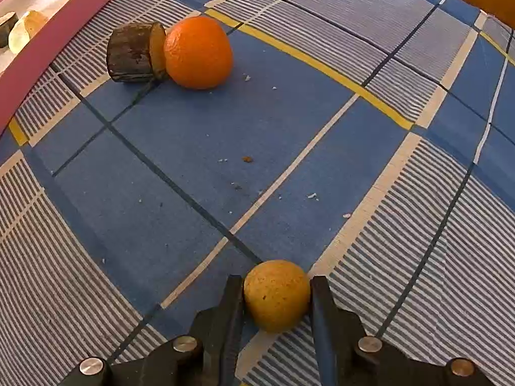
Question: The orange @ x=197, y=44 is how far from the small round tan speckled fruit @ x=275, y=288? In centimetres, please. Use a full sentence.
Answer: A straight line from the small round tan speckled fruit @ x=275, y=288 to the orange @ x=197, y=44 would be 12.0 cm long.

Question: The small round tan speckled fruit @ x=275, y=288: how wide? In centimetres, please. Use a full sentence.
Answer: Edge to edge, the small round tan speckled fruit @ x=275, y=288 spans 2.4 cm.

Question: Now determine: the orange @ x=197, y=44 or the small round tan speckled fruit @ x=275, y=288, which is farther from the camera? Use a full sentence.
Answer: In terms of distance to the camera, between the orange @ x=197, y=44 and the small round tan speckled fruit @ x=275, y=288 the larger belongs to the orange.

